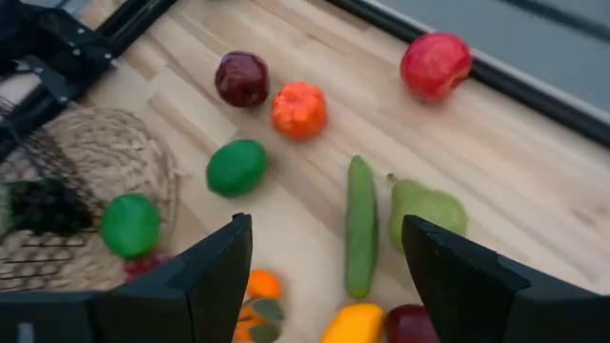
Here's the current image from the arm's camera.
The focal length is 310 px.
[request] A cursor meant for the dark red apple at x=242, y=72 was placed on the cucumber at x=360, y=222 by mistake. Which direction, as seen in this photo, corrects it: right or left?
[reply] left
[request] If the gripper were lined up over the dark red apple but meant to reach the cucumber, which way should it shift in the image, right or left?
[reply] right
